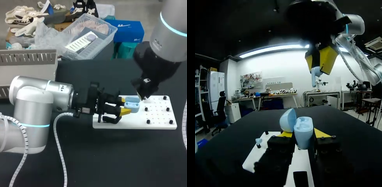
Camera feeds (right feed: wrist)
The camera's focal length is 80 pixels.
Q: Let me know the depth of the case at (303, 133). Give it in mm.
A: 80
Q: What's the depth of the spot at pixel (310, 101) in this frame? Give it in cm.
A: 257.3
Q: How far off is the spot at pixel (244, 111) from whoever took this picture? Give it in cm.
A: 264.3
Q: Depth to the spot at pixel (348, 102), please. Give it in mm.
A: 2782
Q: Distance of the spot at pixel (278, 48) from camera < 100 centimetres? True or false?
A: False.
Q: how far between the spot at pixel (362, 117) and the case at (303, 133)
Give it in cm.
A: 260.0
